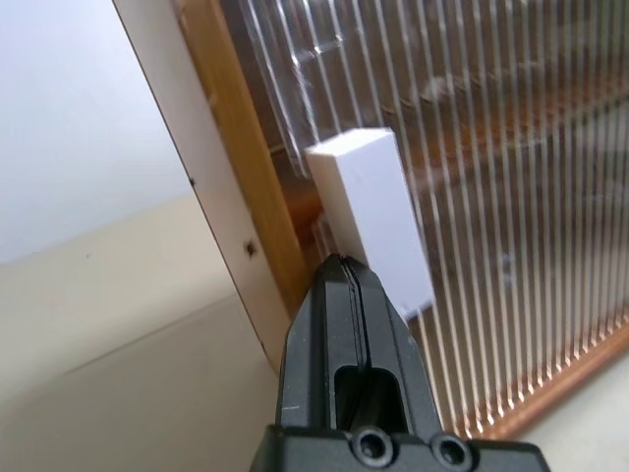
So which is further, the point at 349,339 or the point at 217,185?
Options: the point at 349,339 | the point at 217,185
the point at 217,185
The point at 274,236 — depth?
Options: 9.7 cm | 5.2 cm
9.7 cm
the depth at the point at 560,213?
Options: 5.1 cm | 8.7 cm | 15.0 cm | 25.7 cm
15.0 cm
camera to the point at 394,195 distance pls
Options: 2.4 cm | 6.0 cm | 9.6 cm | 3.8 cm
9.6 cm
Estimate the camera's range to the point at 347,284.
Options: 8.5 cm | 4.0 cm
8.5 cm
